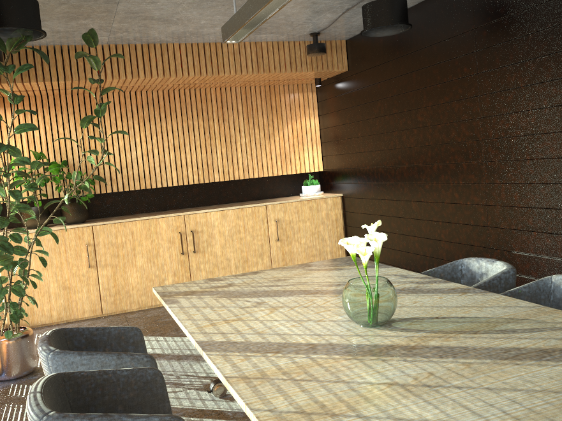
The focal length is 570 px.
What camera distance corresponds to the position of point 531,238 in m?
5.25

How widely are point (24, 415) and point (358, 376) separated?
3381 mm

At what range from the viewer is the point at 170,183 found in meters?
8.40

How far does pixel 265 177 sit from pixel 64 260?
11.0ft

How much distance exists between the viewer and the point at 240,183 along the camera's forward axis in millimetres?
8989

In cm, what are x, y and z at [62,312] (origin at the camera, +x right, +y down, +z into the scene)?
(-287, 134, 738)

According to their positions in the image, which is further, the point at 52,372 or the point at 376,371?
the point at 52,372

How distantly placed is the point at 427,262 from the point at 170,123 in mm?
4191

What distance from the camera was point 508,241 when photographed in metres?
5.53

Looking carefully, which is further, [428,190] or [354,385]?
[428,190]

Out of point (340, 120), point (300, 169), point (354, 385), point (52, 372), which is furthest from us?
point (300, 169)

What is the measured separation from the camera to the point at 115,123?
26.5 feet

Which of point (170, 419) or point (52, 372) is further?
point (52, 372)

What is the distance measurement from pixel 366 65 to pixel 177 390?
4921 millimetres

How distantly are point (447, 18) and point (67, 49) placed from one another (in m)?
4.41

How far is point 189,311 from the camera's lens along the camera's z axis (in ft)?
12.1

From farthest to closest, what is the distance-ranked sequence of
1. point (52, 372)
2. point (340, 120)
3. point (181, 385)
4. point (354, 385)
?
1. point (340, 120)
2. point (181, 385)
3. point (52, 372)
4. point (354, 385)

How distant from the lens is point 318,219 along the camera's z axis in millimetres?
8621

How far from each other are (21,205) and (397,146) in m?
4.41

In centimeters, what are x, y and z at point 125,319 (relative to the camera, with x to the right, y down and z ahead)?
(-201, 142, 733)

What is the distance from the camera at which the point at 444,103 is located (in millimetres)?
6174

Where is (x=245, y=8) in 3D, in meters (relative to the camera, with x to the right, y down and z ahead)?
(-0.26, -1.47, 4.09)

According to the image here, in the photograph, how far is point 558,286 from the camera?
3.76m
